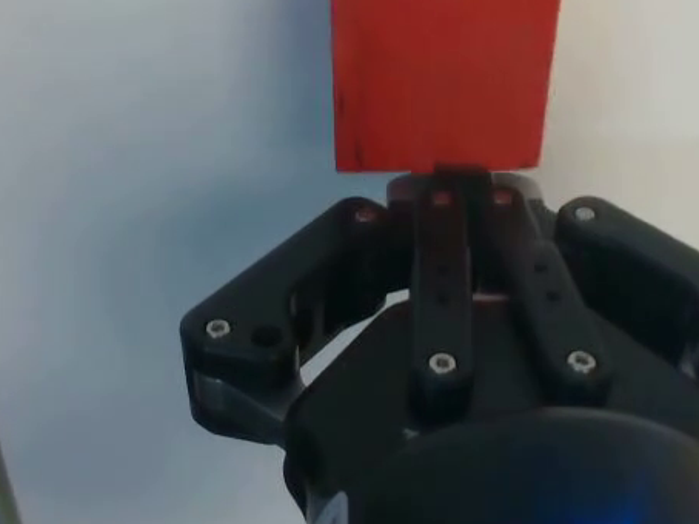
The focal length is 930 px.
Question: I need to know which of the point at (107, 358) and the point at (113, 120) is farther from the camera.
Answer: point at (107, 358)

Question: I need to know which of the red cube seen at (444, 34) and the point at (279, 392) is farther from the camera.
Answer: red cube seen at (444, 34)

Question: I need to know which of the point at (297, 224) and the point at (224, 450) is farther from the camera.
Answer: point at (224, 450)

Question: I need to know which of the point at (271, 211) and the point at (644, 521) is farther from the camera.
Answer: point at (271, 211)

